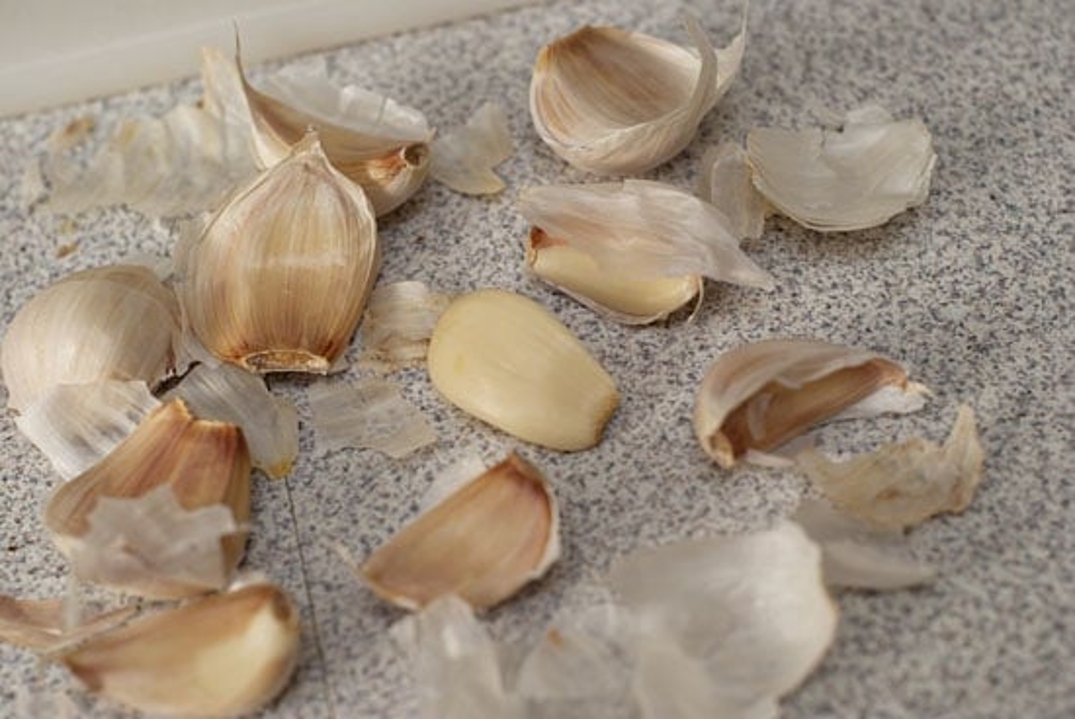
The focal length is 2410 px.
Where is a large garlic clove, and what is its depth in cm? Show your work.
Position in the image: (284, 268)
Edge pixels: (235, 362), (333, 169)
Apparent size = √((333 - 235)² + (362 - 169)²) = 216 px
Real size ≈ 2.8 cm
Distance from the camera = focal length × real size / apparent size = 2410 × 2.8 / 216 = 31.2 cm
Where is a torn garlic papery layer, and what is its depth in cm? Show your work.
Position in the image: (644, 231)
Edge pixels: (520, 198), (771, 276)
Apparent size = √((771 - 520)² + (276 - 198)²) = 263 px
Real size ≈ 3.4 cm
Distance from the camera = focal length × real size / apparent size = 2410 × 3.4 / 263 = 31.2 cm
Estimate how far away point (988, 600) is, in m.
0.284
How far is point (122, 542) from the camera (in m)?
0.286
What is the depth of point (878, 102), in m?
0.345
